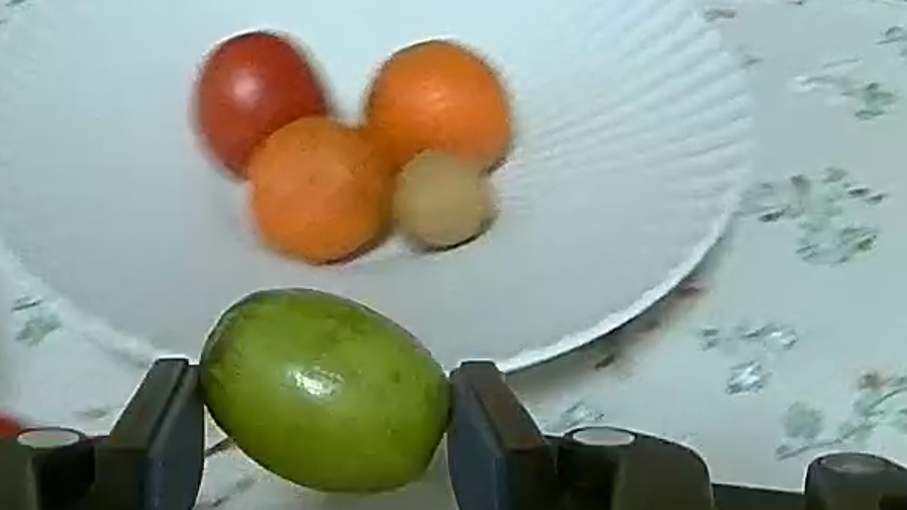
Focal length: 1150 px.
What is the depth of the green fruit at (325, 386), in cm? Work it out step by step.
Actual size ≈ 2.4 cm
Endpoints: (280, 478), (366, 306)
Apparent size = √((366 - 280)² + (478 - 306)²) = 192 px
Distance from the camera = focal length × actual size / apparent size = 1150 × 2.4 / 192 = 14.4 cm
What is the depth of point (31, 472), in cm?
8.9
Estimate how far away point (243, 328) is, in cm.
14.0
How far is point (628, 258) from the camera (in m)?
0.259
